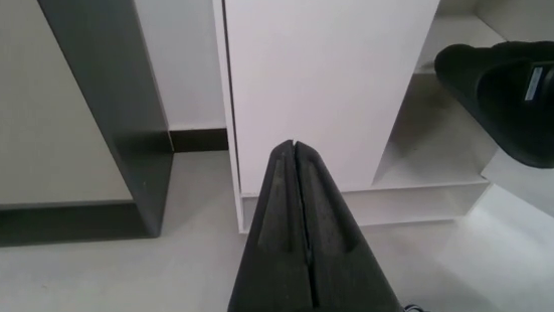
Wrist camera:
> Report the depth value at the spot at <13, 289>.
584 mm
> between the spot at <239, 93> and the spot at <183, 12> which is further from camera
the spot at <183, 12>
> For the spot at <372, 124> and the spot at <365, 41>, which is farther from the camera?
the spot at <372, 124>
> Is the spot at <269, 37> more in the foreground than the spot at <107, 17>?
yes
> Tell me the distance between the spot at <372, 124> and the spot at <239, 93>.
207 mm
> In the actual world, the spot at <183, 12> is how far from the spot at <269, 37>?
311 mm
